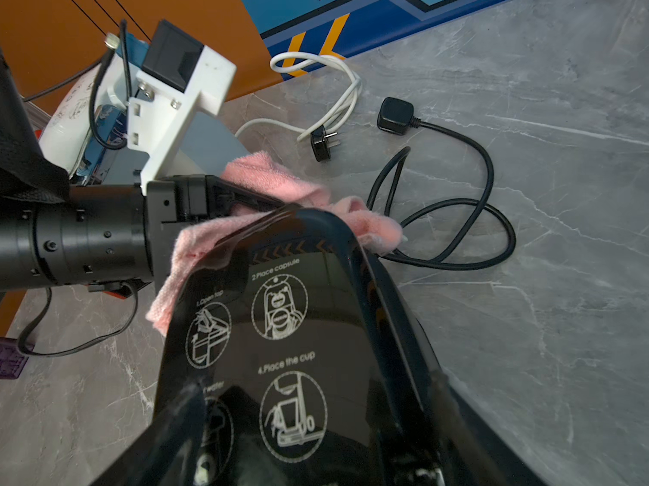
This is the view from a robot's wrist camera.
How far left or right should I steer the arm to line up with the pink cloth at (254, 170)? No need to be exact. left 0.05 m
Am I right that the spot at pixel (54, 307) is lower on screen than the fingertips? no
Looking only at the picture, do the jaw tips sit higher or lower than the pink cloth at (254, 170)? lower
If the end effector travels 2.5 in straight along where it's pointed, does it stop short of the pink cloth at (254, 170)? yes
